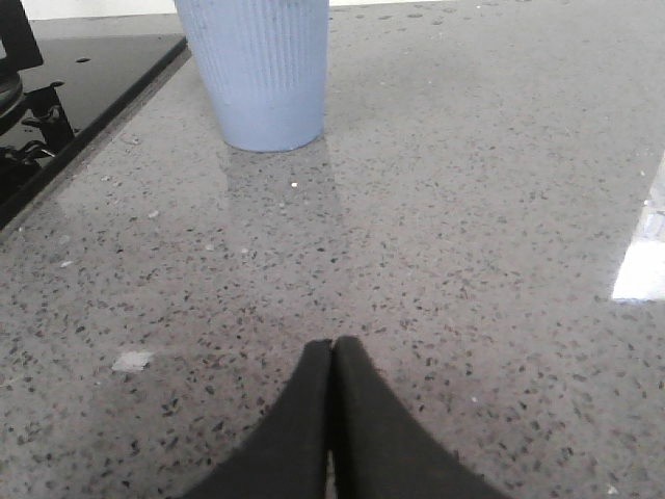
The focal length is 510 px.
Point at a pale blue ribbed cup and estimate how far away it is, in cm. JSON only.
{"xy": [260, 51], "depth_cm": 23.0}
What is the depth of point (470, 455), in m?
0.131
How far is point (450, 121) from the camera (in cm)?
28.7
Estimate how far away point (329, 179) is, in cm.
24.5
